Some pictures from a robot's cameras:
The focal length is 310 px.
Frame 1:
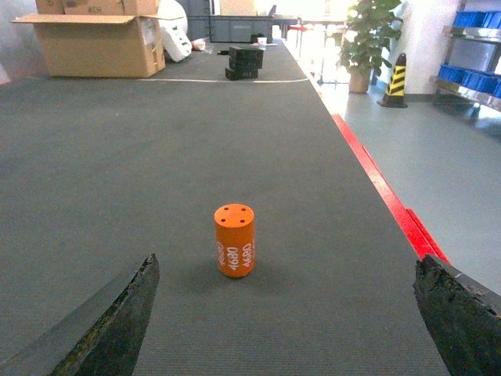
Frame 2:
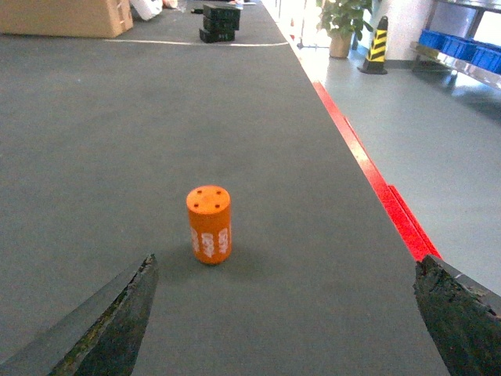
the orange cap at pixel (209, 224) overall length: 0.087 meters
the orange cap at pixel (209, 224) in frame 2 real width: 0.042 meters
